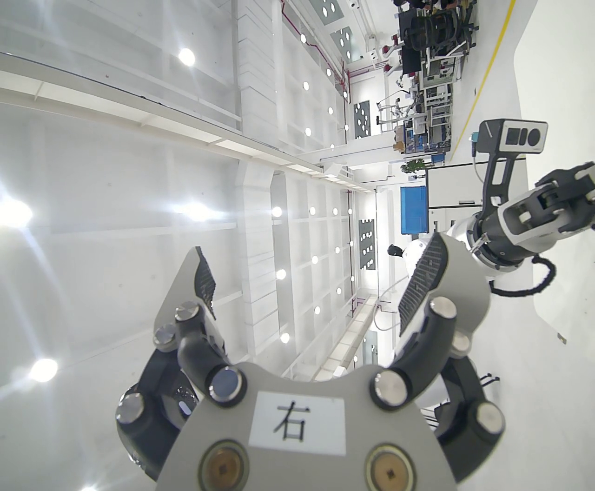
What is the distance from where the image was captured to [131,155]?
2581 mm

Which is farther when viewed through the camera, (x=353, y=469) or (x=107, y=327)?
(x=107, y=327)

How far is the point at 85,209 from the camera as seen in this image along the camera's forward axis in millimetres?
2176

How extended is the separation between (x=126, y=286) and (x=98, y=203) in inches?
39.24

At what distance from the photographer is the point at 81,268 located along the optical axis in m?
2.16

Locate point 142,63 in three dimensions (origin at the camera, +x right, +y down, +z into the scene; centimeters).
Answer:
(-213.6, -227.7, 265.6)

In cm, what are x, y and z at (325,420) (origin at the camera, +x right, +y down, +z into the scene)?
(0.5, 5.1, 6.0)

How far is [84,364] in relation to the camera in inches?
83.80

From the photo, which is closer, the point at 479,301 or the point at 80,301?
the point at 479,301

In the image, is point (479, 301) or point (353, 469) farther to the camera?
point (479, 301)

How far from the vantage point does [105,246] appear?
92.59 inches

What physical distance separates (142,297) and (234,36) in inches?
184.22

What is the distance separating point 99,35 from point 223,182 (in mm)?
2307

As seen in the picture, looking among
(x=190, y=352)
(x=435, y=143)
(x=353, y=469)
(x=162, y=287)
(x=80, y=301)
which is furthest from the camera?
(x=435, y=143)

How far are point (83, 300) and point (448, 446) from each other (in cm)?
325.2

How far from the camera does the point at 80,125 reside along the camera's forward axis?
82.83 inches

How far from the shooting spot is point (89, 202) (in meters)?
2.20

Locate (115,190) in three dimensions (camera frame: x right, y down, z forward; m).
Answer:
(-2.208, -0.547, 2.439)

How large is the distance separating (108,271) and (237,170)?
243.7cm

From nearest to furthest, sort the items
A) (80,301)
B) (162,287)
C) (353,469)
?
(353,469)
(80,301)
(162,287)

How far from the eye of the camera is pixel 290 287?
5.11 meters

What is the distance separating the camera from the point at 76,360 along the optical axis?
206.6 cm

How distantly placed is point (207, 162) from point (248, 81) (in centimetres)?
176.1
